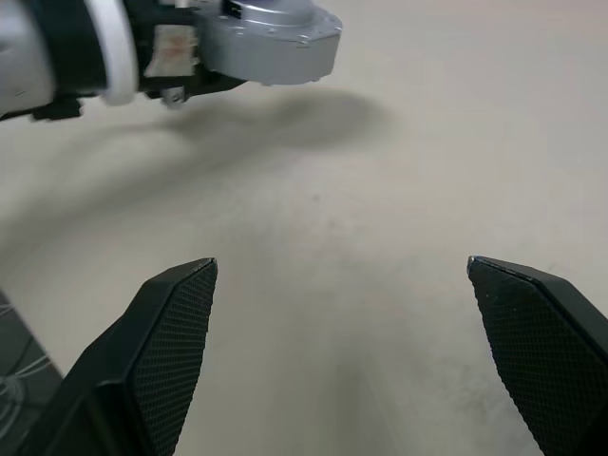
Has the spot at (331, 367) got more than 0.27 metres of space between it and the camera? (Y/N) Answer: N.
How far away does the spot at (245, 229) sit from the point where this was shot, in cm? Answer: 20.1
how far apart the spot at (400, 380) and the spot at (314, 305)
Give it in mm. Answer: 46
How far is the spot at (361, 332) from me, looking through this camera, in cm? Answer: 15.5
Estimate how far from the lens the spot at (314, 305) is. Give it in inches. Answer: 6.5
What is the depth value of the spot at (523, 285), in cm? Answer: 7.8
